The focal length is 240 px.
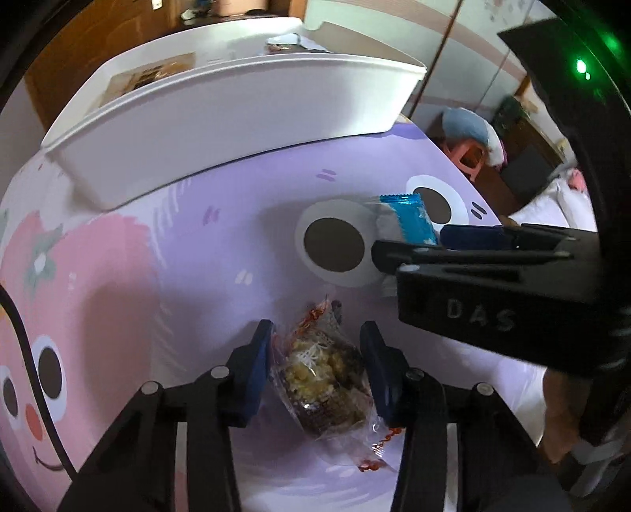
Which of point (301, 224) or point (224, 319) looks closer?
point (224, 319)

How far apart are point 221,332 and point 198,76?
0.522ft

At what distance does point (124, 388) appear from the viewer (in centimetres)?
9.6

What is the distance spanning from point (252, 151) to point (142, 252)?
11.8cm

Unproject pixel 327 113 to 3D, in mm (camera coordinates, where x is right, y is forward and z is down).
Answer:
(12, 179, -133)

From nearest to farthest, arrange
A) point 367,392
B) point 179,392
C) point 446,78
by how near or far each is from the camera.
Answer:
point 179,392, point 367,392, point 446,78

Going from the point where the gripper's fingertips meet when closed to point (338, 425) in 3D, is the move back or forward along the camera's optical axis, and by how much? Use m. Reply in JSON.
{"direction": "back", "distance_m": 0.034}

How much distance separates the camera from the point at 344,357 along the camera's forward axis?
11.2 cm

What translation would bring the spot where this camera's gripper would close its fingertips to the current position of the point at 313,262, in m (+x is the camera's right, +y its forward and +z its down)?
(0.000, 0.016, -0.038)

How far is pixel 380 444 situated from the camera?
105 mm

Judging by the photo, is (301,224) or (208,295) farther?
(301,224)

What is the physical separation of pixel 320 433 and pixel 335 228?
122 millimetres

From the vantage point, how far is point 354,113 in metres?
0.188

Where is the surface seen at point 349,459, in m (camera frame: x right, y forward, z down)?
(0.019, 0.100, 0.105)

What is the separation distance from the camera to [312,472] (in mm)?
96

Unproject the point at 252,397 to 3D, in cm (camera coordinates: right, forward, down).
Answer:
(-2.2, 7.4, 4.6)

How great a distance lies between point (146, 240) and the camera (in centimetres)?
13.6

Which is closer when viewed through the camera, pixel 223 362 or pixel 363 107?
pixel 223 362

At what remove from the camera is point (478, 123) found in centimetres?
100.5

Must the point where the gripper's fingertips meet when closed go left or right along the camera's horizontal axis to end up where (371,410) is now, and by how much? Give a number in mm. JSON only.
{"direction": "right", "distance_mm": 28}

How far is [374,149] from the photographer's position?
7.97 inches

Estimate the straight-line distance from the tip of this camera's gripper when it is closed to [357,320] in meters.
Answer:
0.026

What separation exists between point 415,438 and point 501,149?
1.683m

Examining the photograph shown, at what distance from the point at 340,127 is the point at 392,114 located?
0.204ft

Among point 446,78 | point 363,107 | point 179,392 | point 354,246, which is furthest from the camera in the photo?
point 446,78

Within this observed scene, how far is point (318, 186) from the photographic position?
0.562 feet

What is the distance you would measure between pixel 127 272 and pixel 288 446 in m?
0.143
